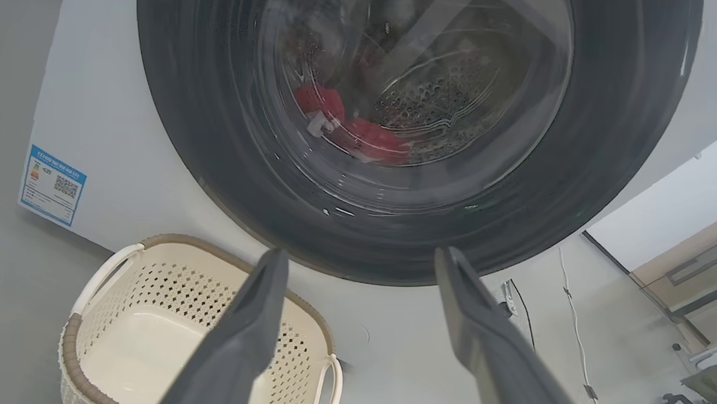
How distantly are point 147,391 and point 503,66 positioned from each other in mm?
535

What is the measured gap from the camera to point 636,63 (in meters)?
0.306

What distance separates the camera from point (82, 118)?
15.89 inches

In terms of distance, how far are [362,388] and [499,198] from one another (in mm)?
490

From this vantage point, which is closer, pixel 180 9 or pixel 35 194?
pixel 180 9

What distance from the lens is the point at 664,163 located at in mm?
382

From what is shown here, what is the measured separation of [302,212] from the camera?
0.408 m

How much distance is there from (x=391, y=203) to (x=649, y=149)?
0.815 feet

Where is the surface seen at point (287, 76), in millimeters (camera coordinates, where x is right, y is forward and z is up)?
(-72, 386, 127)

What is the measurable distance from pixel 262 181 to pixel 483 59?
0.257 m

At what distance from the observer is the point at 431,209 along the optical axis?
0.418 meters

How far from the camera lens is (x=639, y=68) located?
30.6cm

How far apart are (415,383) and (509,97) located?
2.223 ft

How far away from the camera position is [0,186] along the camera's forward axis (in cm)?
41.8

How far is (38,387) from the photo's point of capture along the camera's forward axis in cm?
35.8

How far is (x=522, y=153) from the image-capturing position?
15.61 inches

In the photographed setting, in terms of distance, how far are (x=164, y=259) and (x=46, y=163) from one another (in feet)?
0.573

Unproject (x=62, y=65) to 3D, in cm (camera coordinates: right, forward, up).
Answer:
(-29.8, 37.1, 13.8)

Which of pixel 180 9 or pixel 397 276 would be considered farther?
pixel 397 276

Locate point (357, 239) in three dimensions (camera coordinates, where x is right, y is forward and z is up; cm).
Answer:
(0.0, 41.9, -4.2)
